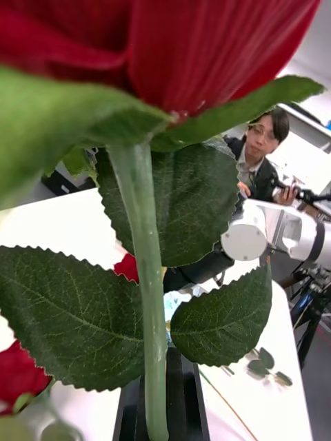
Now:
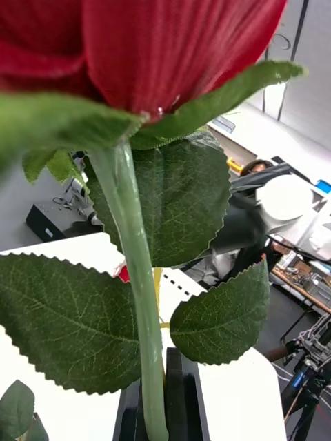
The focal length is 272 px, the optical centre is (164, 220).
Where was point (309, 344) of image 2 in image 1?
[314, 272]
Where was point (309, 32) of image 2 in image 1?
out of view
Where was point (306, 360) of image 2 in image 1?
[311, 285]
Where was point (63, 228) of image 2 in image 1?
[78, 184]
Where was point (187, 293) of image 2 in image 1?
hidden
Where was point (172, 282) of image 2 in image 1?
hidden
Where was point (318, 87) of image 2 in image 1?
out of view
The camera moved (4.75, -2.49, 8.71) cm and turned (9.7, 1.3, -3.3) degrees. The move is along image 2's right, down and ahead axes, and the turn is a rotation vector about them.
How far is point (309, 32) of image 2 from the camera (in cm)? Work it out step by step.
Same point in image 1: out of view, so can't triangulate
Estimated depth ~ 291.7 cm
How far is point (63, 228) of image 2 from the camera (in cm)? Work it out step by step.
Same point in image 1: (78, 184)
Lens distortion: small
Corrected for the turn = (78, 184) rotated by (-9.7, -1.3, 3.3) degrees = (73, 225)
Disparity in x = 73 - 63 = 10 px
Pixels from centre = 73 - 164 = -91 px
Depth = (focal length * move right - pixels from centre * move ahead) / disparity = (272 * 4.75 - (-91) * 8.71) / 10 = (1292 - (-792.61)) / 10 = 2084.61 / 10 = 208.5 cm
